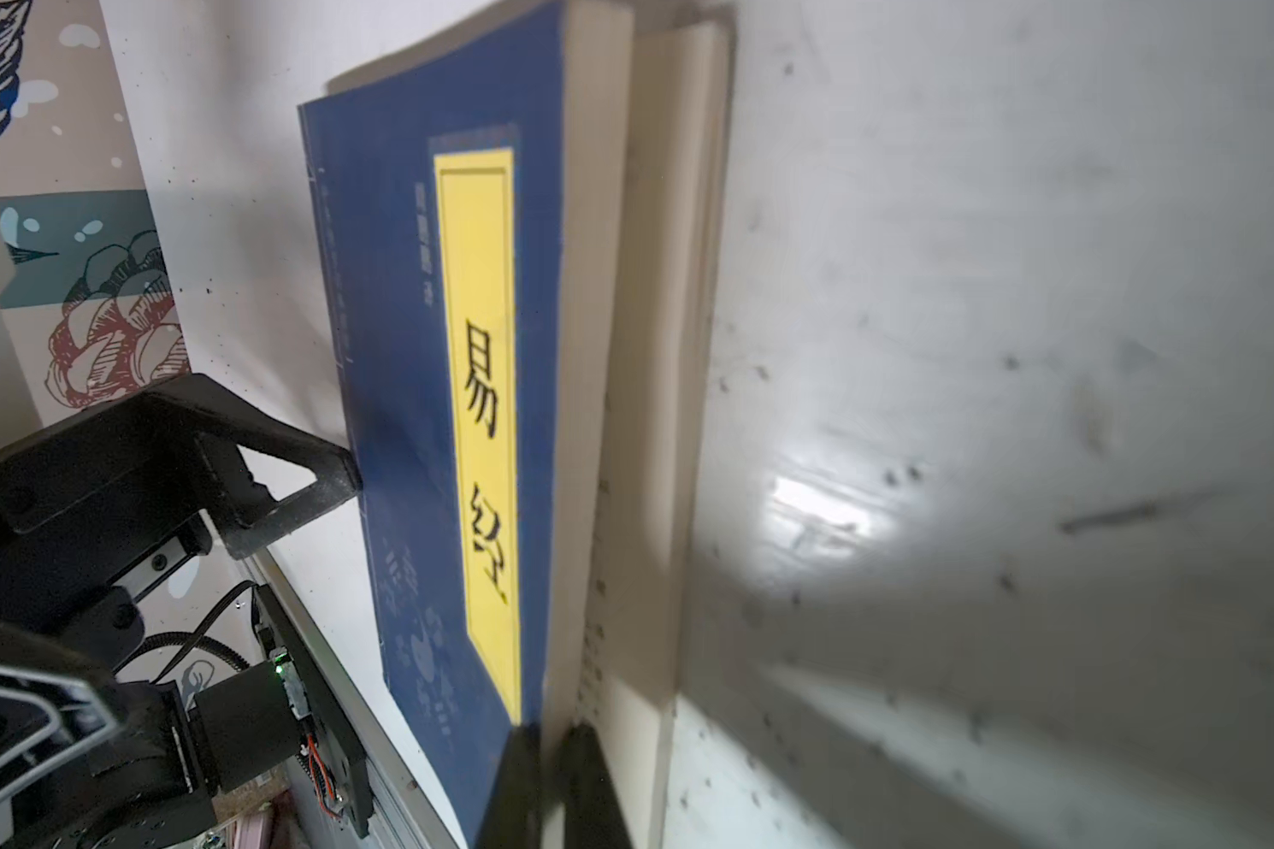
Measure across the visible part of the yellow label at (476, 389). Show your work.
True span ≈ 9.1 cm
Edge pixels: (473, 151), (481, 659)
Span in the image = √((481 - 473)² + (659 - 151)²) = 508 px
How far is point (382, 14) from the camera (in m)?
0.119
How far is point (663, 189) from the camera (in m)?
0.074
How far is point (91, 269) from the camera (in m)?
0.525
